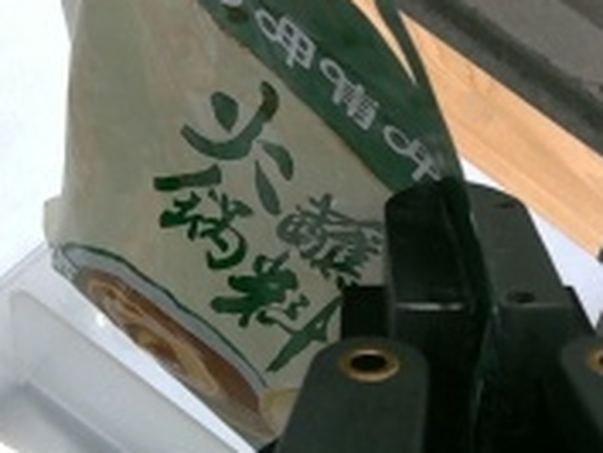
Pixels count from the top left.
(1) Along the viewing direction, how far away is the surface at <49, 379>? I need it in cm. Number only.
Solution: 25.7
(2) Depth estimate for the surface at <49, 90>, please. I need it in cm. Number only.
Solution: 33.0
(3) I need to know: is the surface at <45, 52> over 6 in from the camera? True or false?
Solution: true
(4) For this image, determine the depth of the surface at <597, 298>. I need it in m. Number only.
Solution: 0.351
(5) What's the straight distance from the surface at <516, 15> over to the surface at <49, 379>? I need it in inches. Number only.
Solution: 54.2
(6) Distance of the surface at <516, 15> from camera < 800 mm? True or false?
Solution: false
